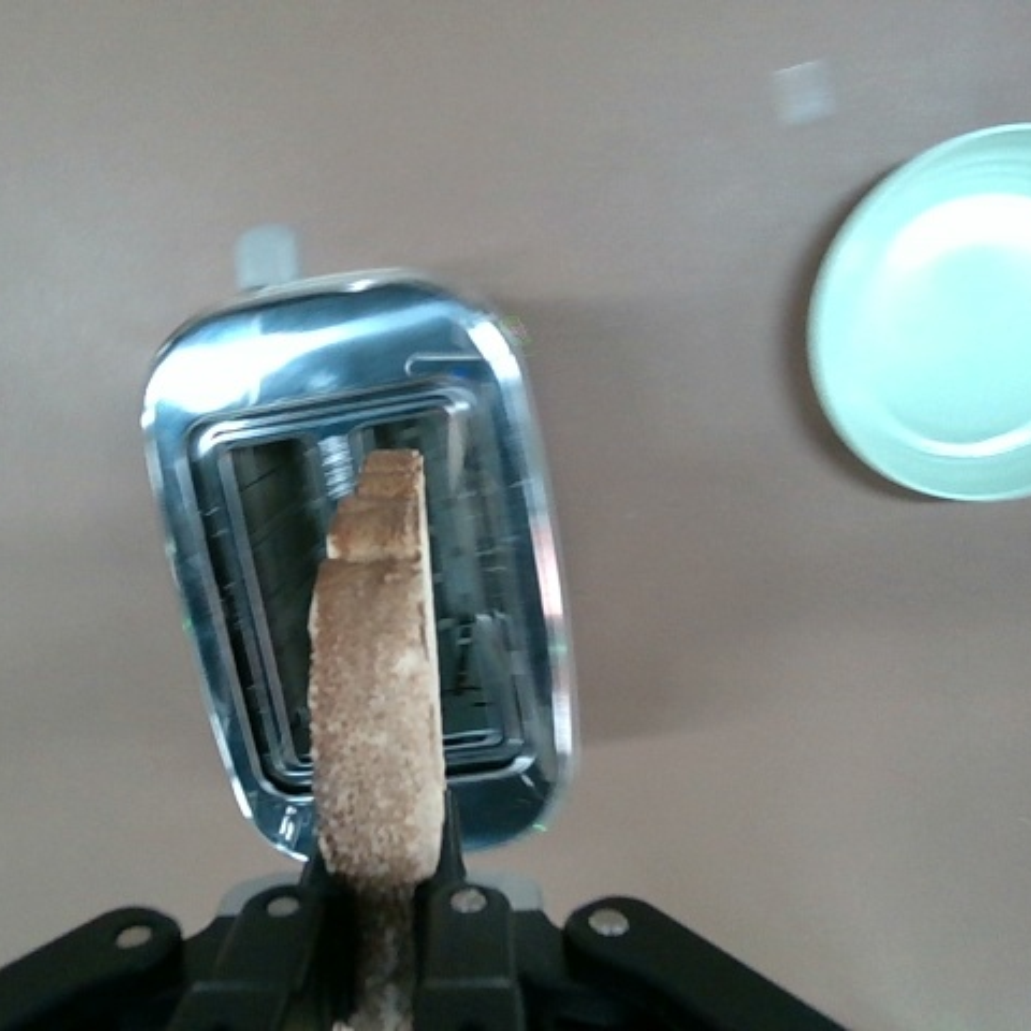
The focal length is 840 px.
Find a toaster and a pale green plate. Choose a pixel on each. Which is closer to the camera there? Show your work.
Toaster: pixel (269, 370), depth: about 31.7 cm
Pale green plate: pixel (978, 312), depth: about 46.2 cm
Compare the depths: 31.7 < 46.2
Answer: toaster
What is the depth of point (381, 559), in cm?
13.3
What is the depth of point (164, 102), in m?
0.469
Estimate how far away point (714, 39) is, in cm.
44.6
